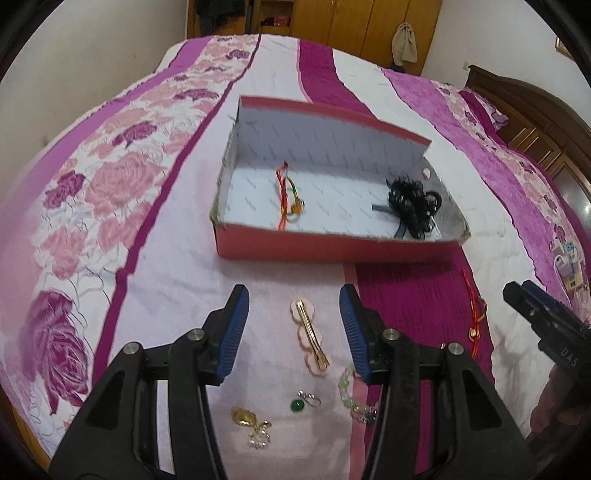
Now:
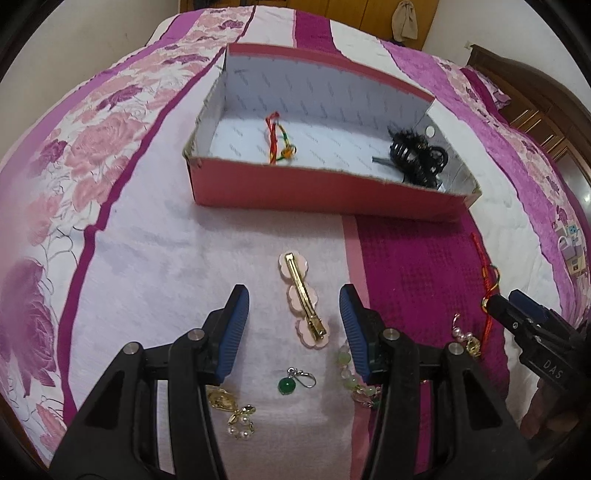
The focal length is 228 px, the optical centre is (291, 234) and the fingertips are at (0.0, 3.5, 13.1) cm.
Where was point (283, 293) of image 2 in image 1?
[295, 333]
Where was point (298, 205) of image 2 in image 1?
[307, 259]
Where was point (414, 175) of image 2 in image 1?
[410, 219]
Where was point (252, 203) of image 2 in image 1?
[268, 257]
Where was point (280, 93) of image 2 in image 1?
[288, 143]
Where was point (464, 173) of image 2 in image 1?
[456, 215]
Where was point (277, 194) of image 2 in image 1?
[289, 251]
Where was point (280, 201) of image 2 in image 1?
[292, 256]
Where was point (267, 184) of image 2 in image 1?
[280, 244]
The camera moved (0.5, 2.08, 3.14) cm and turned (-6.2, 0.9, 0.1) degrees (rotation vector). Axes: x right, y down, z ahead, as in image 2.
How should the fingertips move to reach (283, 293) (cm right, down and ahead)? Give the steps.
Match in image 1: (295, 333)
Lens distortion: too large to triangulate
Depth by eye ≈ 13.8 cm
Right of the camera = (x − centre x) × depth ÷ focal length = (283 − 291) × 13.8 ÷ 228 = -0.5 cm
Down from the camera = (y − centre y) × depth ÷ focal length = (293 − 234) × 13.8 ÷ 228 = 3.6 cm
From the fingertips = (right, down, depth) − fingertips = (-0.5, 3.6, 13.8) − (0.0, 3.5, 13.1) = (-0.5, 0.1, 0.7) cm
Between the fingers? maybe
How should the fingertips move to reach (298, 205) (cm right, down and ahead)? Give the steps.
Match in image 1: (307, 259)
Lens distortion: small
With the camera's turn undone = (307, 259) rotated by (6.2, -0.9, -0.1) degrees = (303, 234)
Disparity in y = 234 − 205 = 29 px
Pixels from centre = 234 − 234 = 0 px
Depth = (focal length × move down − pixels from centre × move ahead) ÷ disparity = (228 × 2.08 − 0 × 3.14) ÷ 29 = (474.24 − 0) ÷ 29 = 474.24 ÷ 29 = 16.4 cm
Right of the camera = (x − centre x) × depth ÷ focal length = (298 − 291) × 16.4 ÷ 228 = 0.5 cm
Down from the camera = (y − centre y) × depth ÷ focal length = (205 − 234) × 16.4 ÷ 228 = -2.1 cm
From the fingertips = (right, down, depth) − fingertips = (0.5, -2.1, 16.4) − (0.0, 3.5, 13.1) = (0.5, -5.6, 3.3) cm
Between the fingers? no
